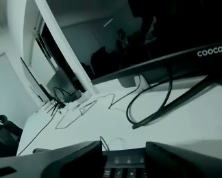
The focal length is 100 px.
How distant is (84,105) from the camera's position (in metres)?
0.565

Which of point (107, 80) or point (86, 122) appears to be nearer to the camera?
point (107, 80)

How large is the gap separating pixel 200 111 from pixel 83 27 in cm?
30.6

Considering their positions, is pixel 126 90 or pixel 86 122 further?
pixel 126 90

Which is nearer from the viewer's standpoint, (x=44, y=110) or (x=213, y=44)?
(x=213, y=44)

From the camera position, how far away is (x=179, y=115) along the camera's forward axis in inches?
6.97

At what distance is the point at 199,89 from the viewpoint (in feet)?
0.569

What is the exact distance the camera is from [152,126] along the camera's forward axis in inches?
7.74

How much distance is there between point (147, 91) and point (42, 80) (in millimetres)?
2451

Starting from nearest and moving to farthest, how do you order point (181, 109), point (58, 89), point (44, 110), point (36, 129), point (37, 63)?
point (181, 109) < point (36, 129) < point (58, 89) < point (44, 110) < point (37, 63)

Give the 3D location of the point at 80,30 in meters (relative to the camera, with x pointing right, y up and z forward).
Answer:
(-0.077, 0.142, 0.235)

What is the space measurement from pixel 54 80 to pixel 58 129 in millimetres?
557

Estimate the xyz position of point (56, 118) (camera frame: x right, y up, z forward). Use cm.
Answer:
(-36.9, -19.5, 65.2)

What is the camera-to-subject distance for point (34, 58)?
5.782ft

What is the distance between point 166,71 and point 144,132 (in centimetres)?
17.8

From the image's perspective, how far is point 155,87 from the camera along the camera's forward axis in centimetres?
31.1

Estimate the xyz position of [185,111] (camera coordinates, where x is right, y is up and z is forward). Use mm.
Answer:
(150, -44, 176)

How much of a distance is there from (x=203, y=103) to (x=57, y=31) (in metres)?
0.849

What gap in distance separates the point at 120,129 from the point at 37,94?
212.9cm

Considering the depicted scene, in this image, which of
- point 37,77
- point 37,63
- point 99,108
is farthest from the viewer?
point 37,77

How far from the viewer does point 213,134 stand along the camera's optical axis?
0.105m

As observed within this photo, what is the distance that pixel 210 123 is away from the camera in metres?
0.121

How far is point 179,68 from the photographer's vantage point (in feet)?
0.741
